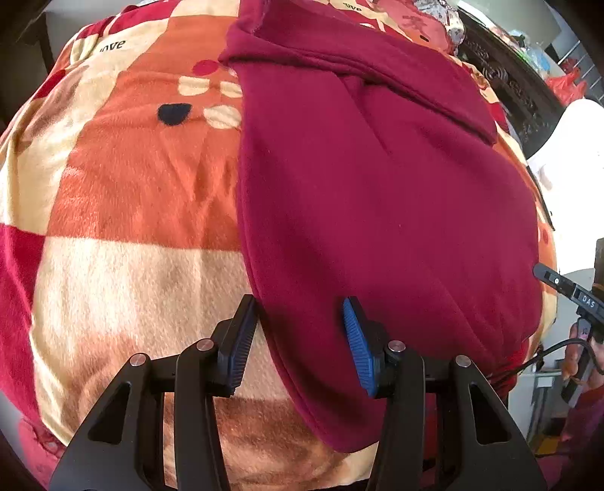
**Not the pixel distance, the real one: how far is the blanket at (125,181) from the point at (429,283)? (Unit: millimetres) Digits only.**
229

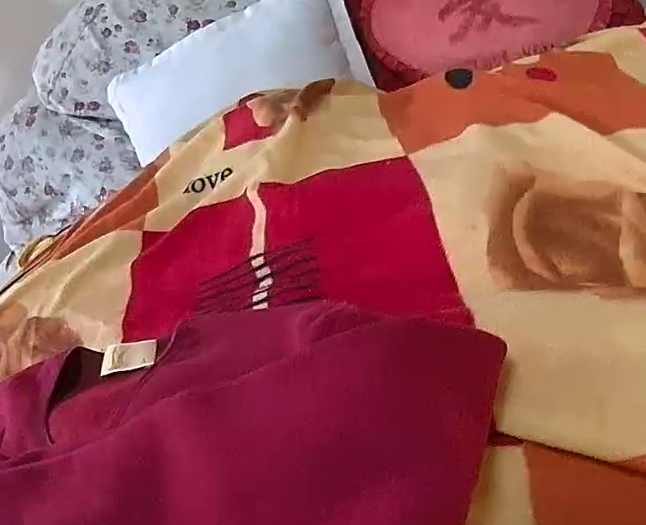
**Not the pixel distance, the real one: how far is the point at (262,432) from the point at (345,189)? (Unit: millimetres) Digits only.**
239

